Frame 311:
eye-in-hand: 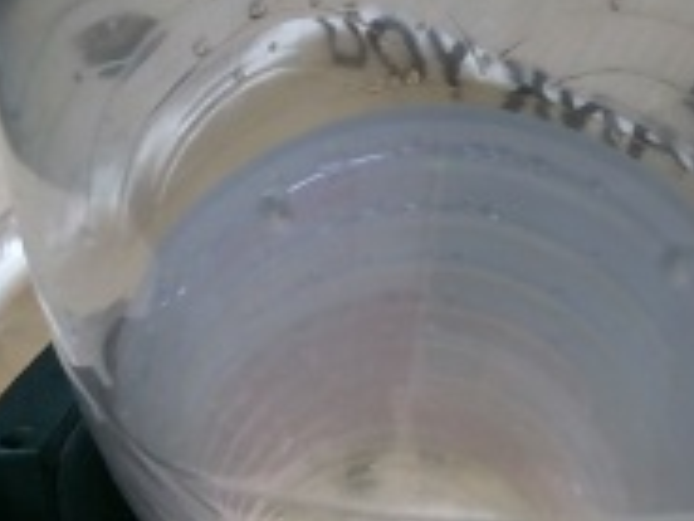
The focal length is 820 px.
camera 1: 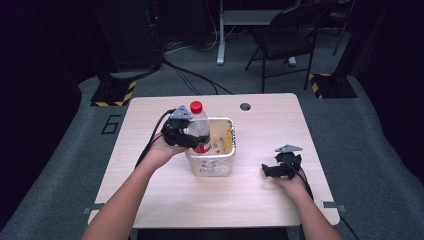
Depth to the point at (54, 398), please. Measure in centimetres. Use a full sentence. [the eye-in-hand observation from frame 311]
From where the picture was taken, the point at (54, 398) is about 7.8 cm away.
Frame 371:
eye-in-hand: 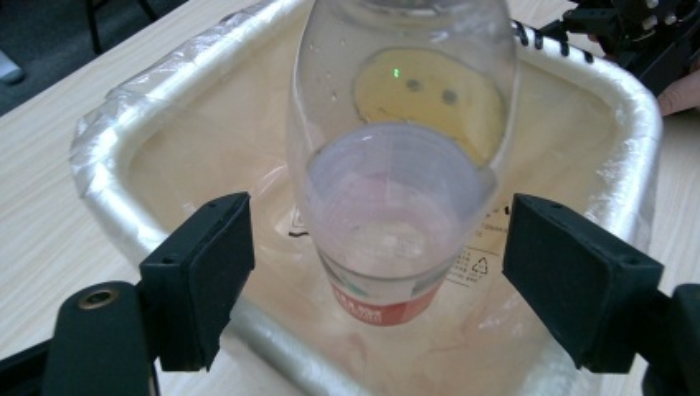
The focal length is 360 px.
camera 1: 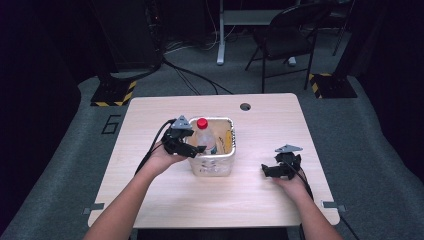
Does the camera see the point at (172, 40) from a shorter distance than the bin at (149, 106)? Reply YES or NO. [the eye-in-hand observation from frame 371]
NO
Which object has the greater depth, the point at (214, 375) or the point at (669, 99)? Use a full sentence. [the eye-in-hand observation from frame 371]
Of the two, the point at (214, 375) and the point at (669, 99), the farther is the point at (669, 99).
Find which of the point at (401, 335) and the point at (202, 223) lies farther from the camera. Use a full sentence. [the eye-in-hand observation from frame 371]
Comparing the point at (202, 223) and the point at (401, 335), the more distant object is the point at (401, 335).
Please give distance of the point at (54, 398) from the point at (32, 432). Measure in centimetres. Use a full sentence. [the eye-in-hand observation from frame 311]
Going straight from the point at (54, 398) to the point at (32, 432) covers 0.7 cm.
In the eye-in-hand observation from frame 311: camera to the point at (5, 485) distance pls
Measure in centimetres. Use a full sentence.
The picture puts the point at (5, 485) at a depth of 6.8 cm.
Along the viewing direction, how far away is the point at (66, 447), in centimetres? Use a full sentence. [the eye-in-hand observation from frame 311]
The point at (66, 447) sits 7.1 cm from the camera.
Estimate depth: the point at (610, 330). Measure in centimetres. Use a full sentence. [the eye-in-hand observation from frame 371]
Relative to the camera, the point at (610, 330) sits at a depth of 6.6 cm.
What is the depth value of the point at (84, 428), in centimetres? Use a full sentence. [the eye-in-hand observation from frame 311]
Seen from the camera, the point at (84, 428) lies at a depth of 7.6 cm.
